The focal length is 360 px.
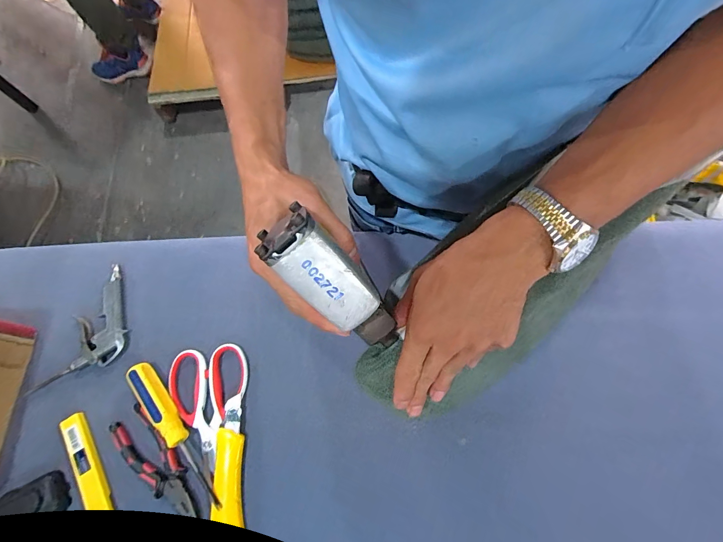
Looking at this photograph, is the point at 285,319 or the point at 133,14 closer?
the point at 285,319

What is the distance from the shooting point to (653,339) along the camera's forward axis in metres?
0.464

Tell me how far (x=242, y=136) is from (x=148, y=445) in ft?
1.274

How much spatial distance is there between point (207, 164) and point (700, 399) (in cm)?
158.6

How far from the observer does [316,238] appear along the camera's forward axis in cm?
23.5

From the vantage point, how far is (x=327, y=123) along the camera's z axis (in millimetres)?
431

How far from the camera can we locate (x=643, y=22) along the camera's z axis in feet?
0.561

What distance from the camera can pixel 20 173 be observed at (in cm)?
153.4

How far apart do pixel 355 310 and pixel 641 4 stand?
22.0 centimetres

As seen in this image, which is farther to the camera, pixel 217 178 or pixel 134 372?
pixel 217 178

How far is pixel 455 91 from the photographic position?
9.44 inches

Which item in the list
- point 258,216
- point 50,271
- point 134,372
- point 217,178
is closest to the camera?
point 258,216

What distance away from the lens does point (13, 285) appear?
0.519m

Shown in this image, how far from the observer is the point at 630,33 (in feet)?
0.582

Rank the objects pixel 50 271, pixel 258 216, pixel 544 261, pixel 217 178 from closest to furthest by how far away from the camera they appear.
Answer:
pixel 544 261, pixel 258 216, pixel 50 271, pixel 217 178

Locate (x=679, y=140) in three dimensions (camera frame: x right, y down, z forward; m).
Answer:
(0.189, -0.078, 0.213)

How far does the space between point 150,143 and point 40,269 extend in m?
1.209

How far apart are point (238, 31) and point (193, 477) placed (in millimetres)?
470

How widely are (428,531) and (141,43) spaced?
2043 millimetres

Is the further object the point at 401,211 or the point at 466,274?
the point at 401,211

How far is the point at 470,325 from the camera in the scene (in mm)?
267

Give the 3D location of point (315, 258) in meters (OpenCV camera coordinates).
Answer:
(-0.030, -0.008, 0.236)

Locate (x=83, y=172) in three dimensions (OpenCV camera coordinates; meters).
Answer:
(-1.167, -0.415, 1.509)
